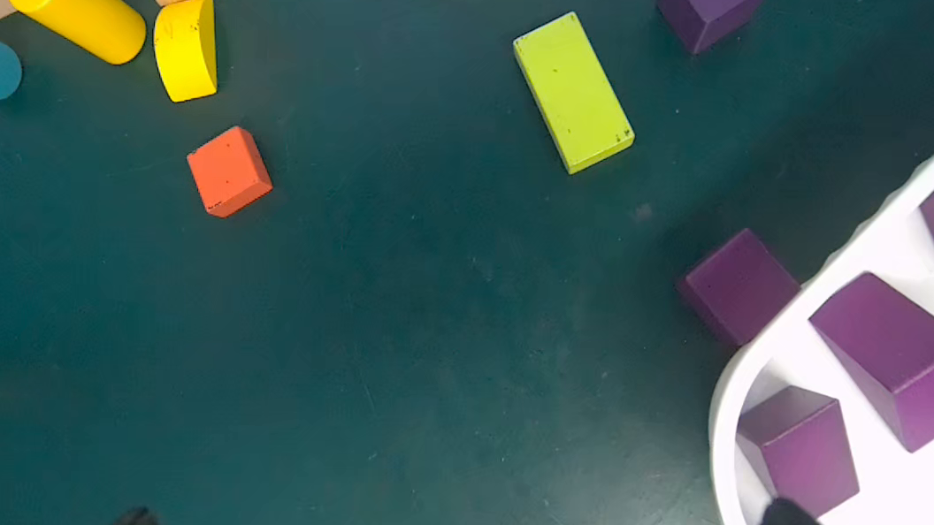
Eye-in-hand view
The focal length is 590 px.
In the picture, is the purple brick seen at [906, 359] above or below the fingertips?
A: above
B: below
A
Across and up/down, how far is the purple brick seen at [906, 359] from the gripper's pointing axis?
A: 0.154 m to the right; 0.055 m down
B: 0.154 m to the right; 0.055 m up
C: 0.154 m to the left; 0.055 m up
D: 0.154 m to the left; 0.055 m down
A
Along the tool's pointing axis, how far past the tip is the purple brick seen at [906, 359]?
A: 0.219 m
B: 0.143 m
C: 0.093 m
C
